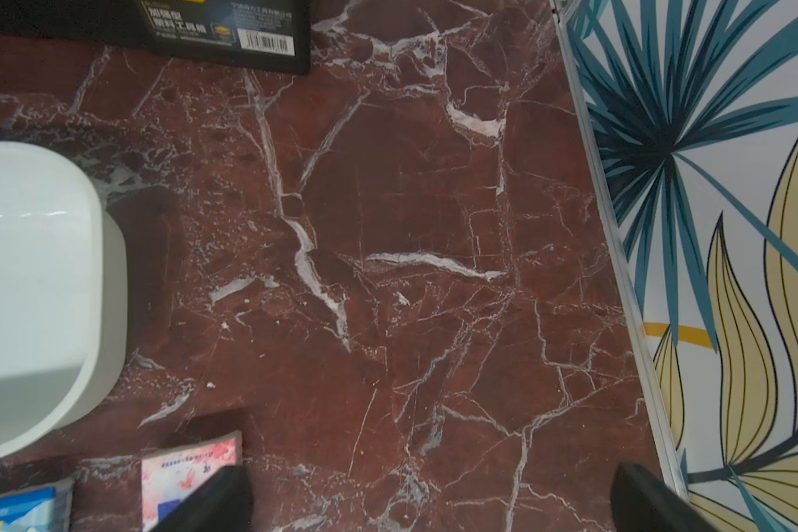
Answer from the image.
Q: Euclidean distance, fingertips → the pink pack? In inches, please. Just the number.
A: 8.7
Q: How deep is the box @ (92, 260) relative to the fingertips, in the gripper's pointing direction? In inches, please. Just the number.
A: 5.3
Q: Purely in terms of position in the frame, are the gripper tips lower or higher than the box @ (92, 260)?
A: lower
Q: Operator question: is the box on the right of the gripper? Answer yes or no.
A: no
